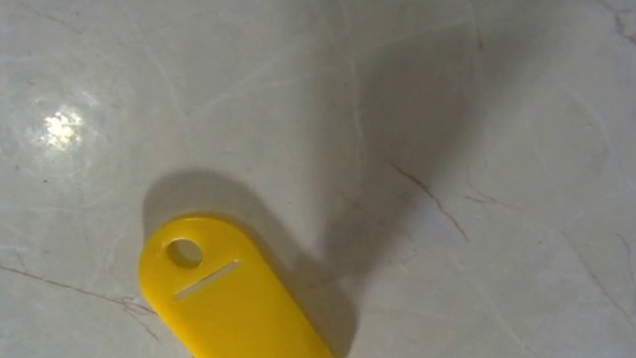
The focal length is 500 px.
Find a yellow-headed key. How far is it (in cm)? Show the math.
Pixel: (234, 317)
Edges: (192, 354), (287, 288)
Span in the image = √((287 - 192)² + (354 - 288)²) = 116 px
True span ≈ 2.1 cm
Depth = focal length × true span / span in the image = 500 × 2.1 / 116 = 9.1 cm
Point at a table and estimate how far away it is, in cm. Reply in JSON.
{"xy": [509, 189], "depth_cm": 8.0}
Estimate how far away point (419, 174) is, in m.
0.08
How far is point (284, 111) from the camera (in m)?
0.07
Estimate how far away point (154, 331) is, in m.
0.10
